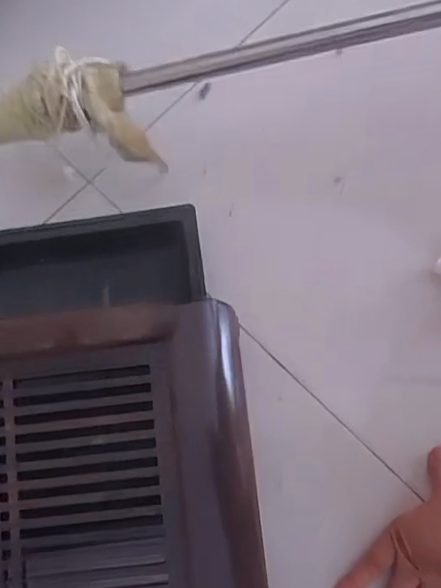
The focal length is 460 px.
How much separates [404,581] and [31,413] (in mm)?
332

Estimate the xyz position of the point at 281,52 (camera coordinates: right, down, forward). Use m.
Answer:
(0.048, -0.175, 0.415)

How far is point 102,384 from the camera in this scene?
1.126 ft

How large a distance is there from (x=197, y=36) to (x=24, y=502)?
0.67m

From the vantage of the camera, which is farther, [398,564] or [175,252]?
[175,252]

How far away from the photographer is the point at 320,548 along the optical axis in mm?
375

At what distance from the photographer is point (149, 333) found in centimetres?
35.3

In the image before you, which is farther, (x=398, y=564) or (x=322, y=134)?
(x=322, y=134)

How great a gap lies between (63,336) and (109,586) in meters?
0.19

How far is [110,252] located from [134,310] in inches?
4.61

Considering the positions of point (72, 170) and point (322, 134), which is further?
point (322, 134)

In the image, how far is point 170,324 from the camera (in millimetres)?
357

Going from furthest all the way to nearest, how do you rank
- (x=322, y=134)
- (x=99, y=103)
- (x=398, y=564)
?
(x=322, y=134), (x=99, y=103), (x=398, y=564)

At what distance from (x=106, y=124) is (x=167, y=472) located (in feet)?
0.97

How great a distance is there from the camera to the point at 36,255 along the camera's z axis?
0.45m

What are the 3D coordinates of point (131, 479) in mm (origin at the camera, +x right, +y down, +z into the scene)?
(-66, 138, 315)

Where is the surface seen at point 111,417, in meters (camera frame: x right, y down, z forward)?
(-0.082, 0.096, 0.334)

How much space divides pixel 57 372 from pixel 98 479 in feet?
0.29

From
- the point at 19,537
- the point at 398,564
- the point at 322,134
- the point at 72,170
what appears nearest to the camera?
the point at 19,537

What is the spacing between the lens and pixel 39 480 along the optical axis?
0.32 metres

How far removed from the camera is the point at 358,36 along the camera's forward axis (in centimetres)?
40.6

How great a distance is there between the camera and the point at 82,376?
1.135ft

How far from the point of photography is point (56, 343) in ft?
1.16
